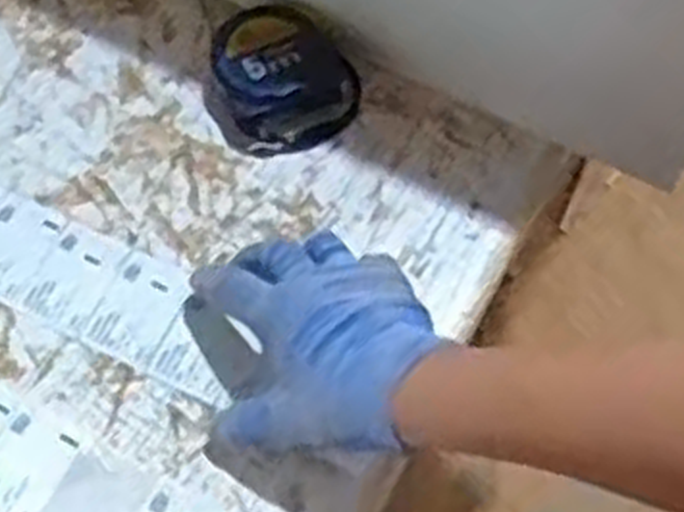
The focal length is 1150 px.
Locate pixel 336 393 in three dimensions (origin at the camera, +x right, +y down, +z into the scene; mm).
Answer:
(-3, 61, 518)

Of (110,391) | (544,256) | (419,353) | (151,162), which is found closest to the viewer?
(419,353)

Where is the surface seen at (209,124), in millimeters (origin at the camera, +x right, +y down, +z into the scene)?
(-78, -77, 665)

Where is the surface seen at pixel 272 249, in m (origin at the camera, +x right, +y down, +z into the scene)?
(-0.035, -0.003, 0.582)

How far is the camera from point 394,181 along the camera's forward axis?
2.139 feet

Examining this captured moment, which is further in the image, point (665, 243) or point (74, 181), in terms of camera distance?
point (665, 243)

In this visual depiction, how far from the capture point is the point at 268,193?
64.8cm

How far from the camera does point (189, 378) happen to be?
0.60 m

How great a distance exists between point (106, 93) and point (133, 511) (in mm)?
251

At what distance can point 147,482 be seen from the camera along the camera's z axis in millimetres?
575

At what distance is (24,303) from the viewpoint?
0.62 m

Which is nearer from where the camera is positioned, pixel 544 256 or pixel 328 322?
pixel 328 322

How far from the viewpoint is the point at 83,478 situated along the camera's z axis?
1.865ft

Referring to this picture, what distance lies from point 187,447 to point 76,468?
0.06 metres

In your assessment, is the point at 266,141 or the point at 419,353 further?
the point at 266,141

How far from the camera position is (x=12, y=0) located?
2.317ft

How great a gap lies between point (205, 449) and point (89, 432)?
0.06 metres

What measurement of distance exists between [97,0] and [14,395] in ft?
0.86

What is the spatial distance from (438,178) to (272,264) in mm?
131

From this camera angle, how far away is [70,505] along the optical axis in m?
0.56

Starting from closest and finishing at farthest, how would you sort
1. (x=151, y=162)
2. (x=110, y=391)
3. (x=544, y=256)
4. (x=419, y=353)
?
(x=419, y=353), (x=110, y=391), (x=151, y=162), (x=544, y=256)

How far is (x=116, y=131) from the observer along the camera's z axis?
26.18 inches

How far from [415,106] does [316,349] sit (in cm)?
19.9
